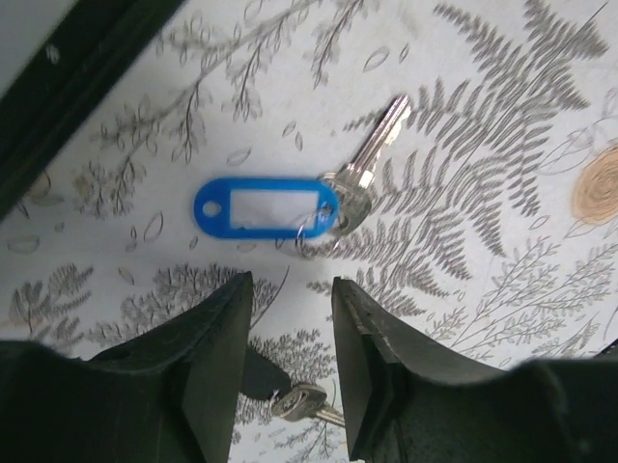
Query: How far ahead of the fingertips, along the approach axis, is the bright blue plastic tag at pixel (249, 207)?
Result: Around 1.5 centimeters
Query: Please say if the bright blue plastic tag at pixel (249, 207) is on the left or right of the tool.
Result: Left
